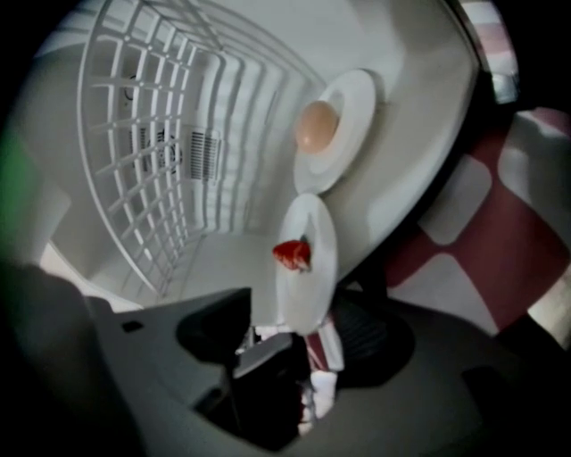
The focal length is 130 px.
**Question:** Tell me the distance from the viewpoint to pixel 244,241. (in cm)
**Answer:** Close to 31.7 centimeters.

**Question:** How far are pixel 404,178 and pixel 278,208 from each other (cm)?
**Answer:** Around 23.6 centimeters.

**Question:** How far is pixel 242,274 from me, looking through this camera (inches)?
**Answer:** The camera is 10.1 inches from pixel 242,274.

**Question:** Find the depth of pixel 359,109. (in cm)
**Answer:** Depth: 8.2 centimeters.

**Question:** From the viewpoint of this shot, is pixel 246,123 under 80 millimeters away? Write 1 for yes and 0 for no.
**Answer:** 0

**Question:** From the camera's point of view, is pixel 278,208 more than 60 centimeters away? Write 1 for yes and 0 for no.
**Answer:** 0

